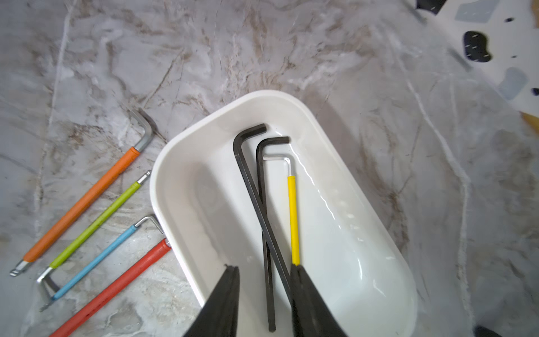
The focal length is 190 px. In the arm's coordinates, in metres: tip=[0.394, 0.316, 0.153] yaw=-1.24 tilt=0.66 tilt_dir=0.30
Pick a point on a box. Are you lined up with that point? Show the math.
Box: pixel (163, 175)
Spot straight below the gripper: (264, 238)
Gap right in the picture ≈ -0.094 m
Gap up in the picture ≈ 0.058 m
Picture right, in the arm's axes = (cos(yaw), sin(yaw)) = (cos(-1.24), sin(-1.24)) = (0.325, -0.946)
Picture up, in the arm's axes = (-sin(yaw), cos(yaw)) = (0.946, 0.325)
Move = gap right × picture right + gap up × picture up = -0.094 × (0.325, -0.946) + 0.058 × (0.946, 0.325) = (0.024, 0.108) m
Goal = tip + move = (0.394, 0.316) + (0.024, 0.108) = (0.418, 0.424) m
Distance to move = √(0.024² + 0.108²) = 0.111 m
Lined up (within 0.02 m)? 0.111 ≥ 0.02, so no
